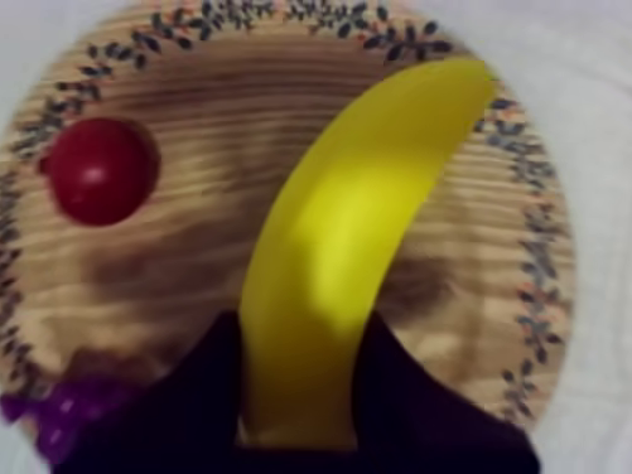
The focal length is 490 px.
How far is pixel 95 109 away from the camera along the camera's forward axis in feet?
0.686

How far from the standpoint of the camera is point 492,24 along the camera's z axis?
0.693 ft

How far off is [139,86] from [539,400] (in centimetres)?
24.6

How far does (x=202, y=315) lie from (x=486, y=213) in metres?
0.139

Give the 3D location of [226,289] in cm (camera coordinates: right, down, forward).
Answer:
(-4.1, 2.4, 22.2)

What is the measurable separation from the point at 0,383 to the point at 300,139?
0.682 feet

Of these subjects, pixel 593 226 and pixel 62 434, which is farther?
pixel 593 226

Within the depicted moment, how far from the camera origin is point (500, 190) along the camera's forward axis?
210mm

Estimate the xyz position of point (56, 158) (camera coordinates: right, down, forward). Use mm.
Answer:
(-105, -32, 177)

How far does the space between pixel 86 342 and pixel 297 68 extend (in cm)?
16.7

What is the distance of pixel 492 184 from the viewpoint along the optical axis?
21.0 centimetres

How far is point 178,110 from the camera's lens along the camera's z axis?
8.35 inches

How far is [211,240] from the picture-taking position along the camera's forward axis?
22.1cm

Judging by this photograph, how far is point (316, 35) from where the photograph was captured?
204 mm

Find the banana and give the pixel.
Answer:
(346, 240)

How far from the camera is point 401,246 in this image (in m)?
0.220

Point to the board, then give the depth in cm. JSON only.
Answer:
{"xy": [18, 214], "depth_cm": 21.4}

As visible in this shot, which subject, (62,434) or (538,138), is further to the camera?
(538,138)
